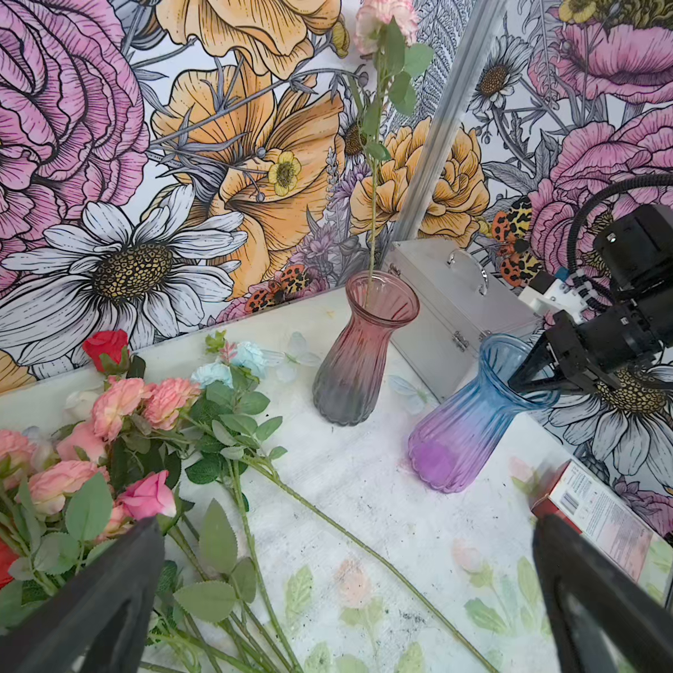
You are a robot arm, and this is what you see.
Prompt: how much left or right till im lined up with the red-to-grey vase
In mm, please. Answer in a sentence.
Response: I'd say 5 mm to the right.

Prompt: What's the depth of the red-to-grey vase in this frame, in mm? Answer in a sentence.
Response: I'd say 518 mm.

